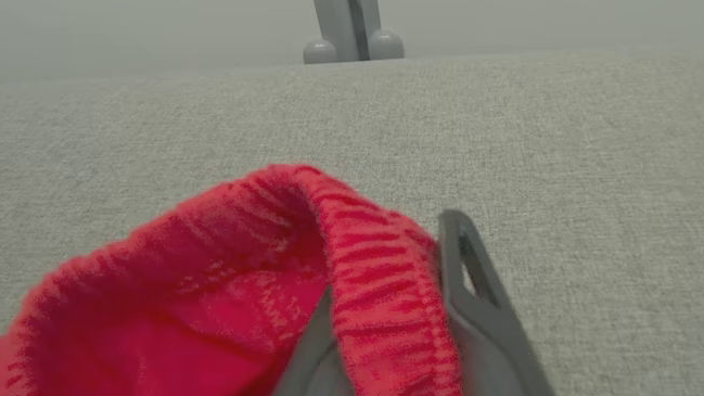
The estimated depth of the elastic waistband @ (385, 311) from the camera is 7.5 cm.
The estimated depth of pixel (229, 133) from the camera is 25.2 cm.
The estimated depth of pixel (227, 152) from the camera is 23.8 cm.
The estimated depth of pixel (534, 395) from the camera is 6.1 cm.
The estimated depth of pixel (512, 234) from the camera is 17.7 cm.
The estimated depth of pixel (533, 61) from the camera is 27.2 cm.
